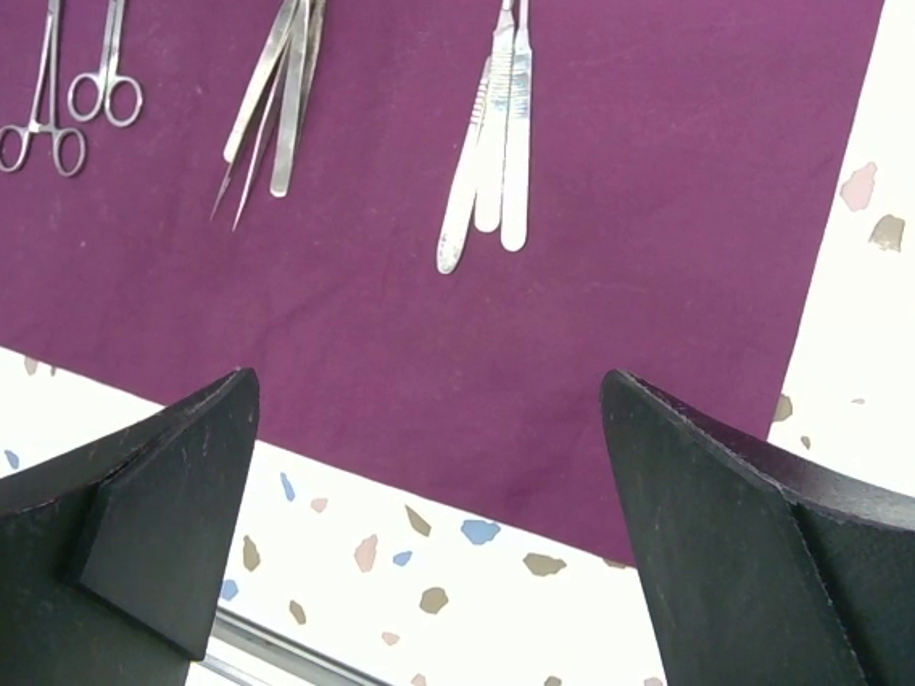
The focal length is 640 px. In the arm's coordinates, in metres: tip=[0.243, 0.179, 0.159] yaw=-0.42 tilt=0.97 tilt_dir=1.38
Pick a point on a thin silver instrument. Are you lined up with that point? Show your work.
Thin silver instrument: at (52, 34)
Going straight down, the gripper lands at: (534, 367)
Offset right in the image ≈ -0.284 m
Offset up in the image ≈ 0.197 m
Image right, in the arm's axes = (cos(yaw), sin(yaw)) = (cos(-0.42), sin(-0.42)) = (0.913, -0.408)
Image up, in the arm's axes = (-sin(yaw), cos(yaw)) = (0.408, 0.913)
Move = offset right * image right + offset up * image up = -0.284 * (0.913, -0.408) + 0.197 * (0.408, 0.913) = (-0.179, 0.296) m
New position = tip + move = (0.243, 0.179) + (-0.179, 0.296) = (0.064, 0.475) m
Distance to move = sqrt((-0.179)^2 + 0.296^2) = 0.346 m
Lined up (within 0.02 m)? 0.346 >= 0.02, so no
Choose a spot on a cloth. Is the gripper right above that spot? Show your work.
Cloth: at (703, 41)
Going straight down, the gripper lands at: (534, 367)
Offset right in the image ≈ 0.076 m
Offset up in the image ≈ 0.139 m
Image right, in the arm's axes = (cos(yaw), sin(yaw)) = (cos(-0.42), sin(-0.42)) = (0.913, -0.408)
Image up, in the arm's axes = (-sin(yaw), cos(yaw)) = (0.408, 0.913)
Move = offset right * image right + offset up * image up = 0.076 * (0.913, -0.408) + 0.139 * (0.408, 0.913) = (0.126, 0.096) m
New position = tip + move = (0.243, 0.179) + (0.126, 0.096) = (0.369, 0.275) m
Distance to move = sqrt(0.126^2 + 0.096^2) = 0.158 m
Lined up (within 0.02 m)? 0.158 >= 0.02, so no
